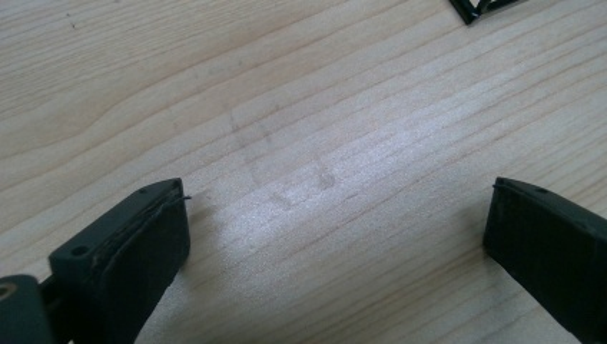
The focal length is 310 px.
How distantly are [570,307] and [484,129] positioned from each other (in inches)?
2.56

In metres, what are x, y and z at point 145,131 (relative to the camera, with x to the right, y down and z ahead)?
(-0.057, -0.015, 0.111)

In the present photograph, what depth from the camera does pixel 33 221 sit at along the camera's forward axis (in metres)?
0.103

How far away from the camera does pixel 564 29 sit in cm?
11.9

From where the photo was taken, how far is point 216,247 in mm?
100

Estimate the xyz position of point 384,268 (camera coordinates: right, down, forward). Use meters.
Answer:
(0.025, 0.030, 0.098)

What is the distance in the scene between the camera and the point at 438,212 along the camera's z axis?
0.334 feet

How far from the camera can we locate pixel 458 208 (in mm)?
102

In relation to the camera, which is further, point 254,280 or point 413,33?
point 413,33

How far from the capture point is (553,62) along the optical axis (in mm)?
116

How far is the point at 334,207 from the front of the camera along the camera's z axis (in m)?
0.103

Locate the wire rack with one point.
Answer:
(473,9)

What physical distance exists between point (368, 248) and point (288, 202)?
0.030 metres

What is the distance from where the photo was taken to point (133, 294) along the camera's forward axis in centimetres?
6.5

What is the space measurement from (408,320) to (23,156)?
142mm

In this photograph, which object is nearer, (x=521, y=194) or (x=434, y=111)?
(x=521, y=194)

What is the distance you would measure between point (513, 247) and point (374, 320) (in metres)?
0.044

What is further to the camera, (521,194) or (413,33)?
(413,33)
